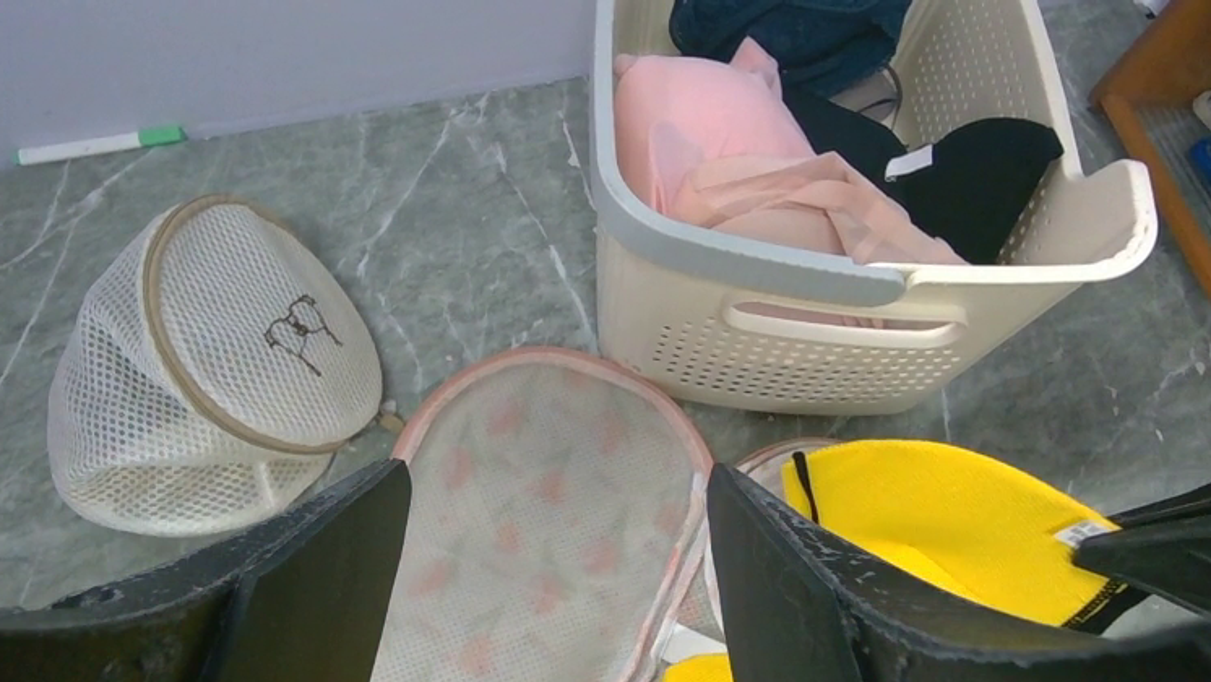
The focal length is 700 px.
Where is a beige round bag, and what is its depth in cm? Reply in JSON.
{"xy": [216, 382], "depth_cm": 35.5}
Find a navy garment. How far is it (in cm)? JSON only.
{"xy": [828, 39], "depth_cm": 48.6}
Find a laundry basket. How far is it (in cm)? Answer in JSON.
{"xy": [715, 299], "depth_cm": 34.8}
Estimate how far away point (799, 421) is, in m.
0.481
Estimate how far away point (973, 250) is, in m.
0.402
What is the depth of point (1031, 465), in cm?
47.7
